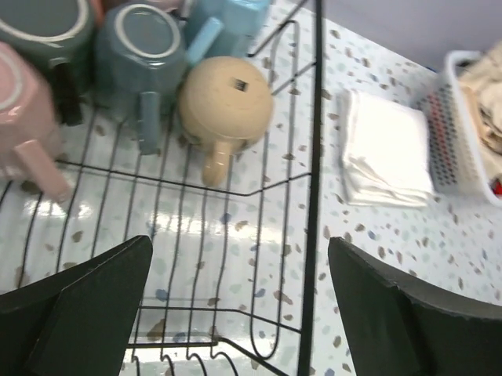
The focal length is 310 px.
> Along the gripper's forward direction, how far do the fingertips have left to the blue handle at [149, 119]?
About 15 cm.
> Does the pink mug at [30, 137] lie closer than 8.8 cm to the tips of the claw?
no
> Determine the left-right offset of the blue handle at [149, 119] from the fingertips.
Around 9 cm left.
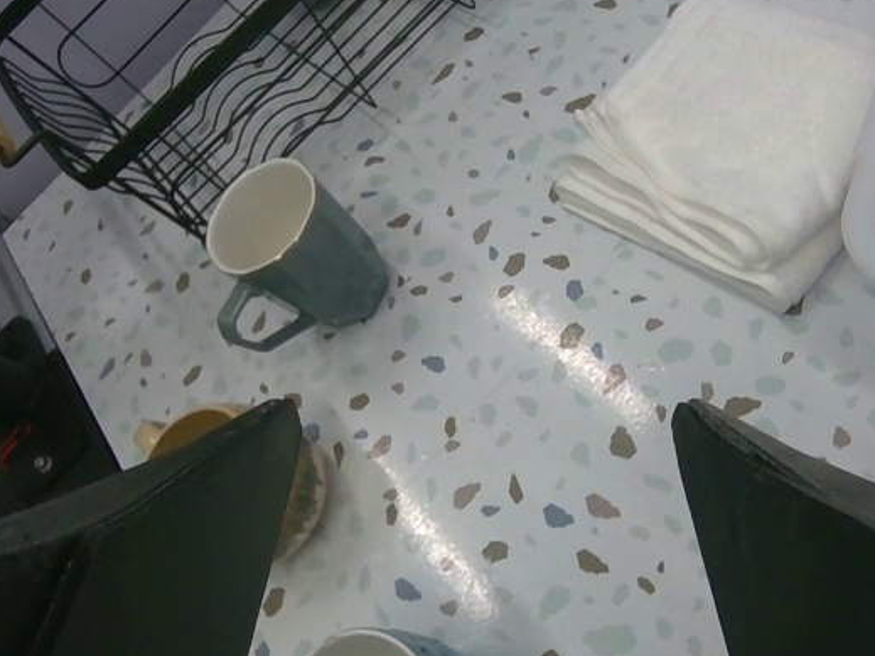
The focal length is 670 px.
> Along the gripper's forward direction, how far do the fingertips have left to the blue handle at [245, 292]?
About 20 cm.
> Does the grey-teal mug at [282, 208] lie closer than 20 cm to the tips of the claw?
no
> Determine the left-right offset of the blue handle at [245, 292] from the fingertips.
Around 15 cm left.
